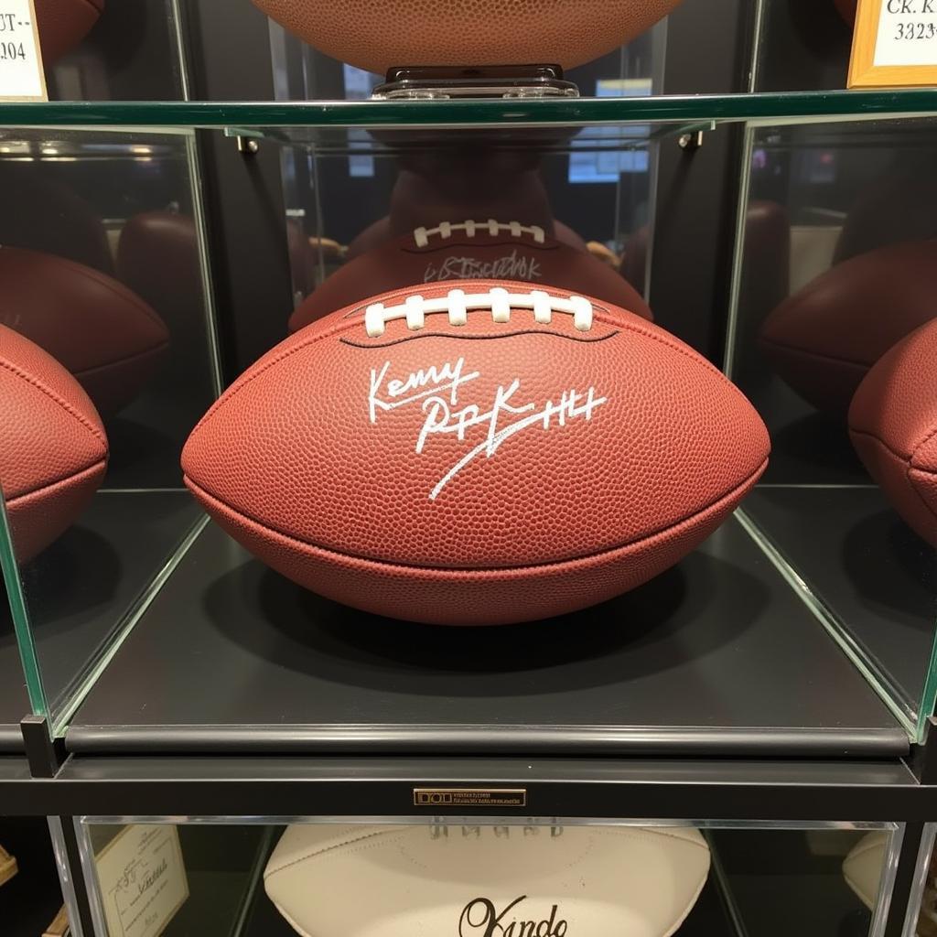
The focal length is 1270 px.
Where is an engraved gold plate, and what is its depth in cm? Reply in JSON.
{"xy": [469, 796], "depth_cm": 64.3}
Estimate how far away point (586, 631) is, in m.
0.736
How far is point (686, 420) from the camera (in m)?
0.677
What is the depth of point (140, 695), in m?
0.688
